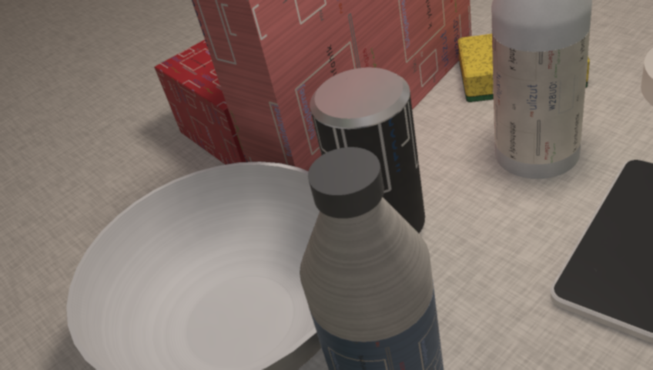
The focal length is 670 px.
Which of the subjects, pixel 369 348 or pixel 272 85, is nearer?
pixel 369 348

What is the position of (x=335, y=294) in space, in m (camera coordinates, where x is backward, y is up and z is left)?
(-0.287, -0.047, -0.004)

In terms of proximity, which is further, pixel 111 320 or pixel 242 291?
pixel 242 291

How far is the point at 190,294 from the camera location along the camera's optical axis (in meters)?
0.484

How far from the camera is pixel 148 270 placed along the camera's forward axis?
481mm

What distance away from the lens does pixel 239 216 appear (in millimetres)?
503

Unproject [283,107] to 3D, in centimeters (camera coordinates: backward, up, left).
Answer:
(-46.4, 5.4, 3.0)

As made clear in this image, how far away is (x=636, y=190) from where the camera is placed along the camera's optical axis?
0.477 meters

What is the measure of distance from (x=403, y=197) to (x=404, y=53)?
0.170m

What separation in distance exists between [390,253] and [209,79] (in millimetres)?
337

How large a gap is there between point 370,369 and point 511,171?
0.265 metres

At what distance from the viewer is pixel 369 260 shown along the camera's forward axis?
0.917ft

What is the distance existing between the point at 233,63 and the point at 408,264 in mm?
230

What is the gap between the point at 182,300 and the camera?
1.578ft

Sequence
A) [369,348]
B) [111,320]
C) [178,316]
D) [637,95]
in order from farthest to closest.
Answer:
[637,95] → [178,316] → [111,320] → [369,348]

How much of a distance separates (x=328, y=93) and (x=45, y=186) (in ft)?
1.106

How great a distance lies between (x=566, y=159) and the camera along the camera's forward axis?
50.8 centimetres

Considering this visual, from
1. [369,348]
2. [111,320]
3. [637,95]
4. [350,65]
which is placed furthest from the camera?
[637,95]

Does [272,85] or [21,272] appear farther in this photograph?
[21,272]

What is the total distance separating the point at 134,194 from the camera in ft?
1.957

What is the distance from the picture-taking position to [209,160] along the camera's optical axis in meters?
0.614

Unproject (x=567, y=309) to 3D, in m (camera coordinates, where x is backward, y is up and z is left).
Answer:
(-0.420, -0.078, -0.152)

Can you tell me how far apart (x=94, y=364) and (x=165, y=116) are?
0.359 metres
